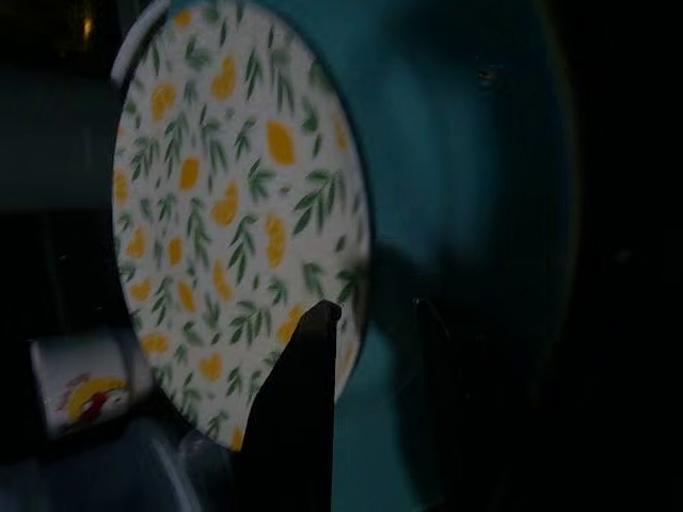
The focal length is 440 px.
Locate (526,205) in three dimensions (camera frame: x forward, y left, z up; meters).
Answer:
(0.109, -0.046, 0.012)

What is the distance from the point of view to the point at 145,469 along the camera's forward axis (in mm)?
344

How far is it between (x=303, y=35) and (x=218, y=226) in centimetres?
9.9

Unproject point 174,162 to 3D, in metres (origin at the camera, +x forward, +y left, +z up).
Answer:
(0.223, 0.088, 0.046)

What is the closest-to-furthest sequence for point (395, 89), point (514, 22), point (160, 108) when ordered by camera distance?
point (514, 22) < point (395, 89) < point (160, 108)

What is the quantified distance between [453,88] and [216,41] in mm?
127

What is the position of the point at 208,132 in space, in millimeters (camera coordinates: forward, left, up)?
(200, 63, 55)

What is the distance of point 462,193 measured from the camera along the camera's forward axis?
0.381 ft

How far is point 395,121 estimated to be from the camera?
0.413 feet

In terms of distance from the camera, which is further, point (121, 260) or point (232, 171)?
point (121, 260)

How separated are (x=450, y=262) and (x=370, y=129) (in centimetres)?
4.7

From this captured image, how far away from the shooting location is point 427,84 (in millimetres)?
118

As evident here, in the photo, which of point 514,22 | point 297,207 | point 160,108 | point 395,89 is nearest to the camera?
point 514,22

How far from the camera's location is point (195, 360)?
0.773 feet

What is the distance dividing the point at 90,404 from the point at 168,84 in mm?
285

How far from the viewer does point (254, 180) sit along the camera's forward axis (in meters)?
0.183

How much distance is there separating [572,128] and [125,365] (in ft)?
1.285

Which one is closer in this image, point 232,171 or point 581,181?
point 581,181

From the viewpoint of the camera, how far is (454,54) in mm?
109

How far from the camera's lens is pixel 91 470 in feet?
1.173

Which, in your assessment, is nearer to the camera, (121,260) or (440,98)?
(440,98)

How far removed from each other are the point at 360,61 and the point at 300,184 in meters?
0.050

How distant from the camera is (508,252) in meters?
0.117
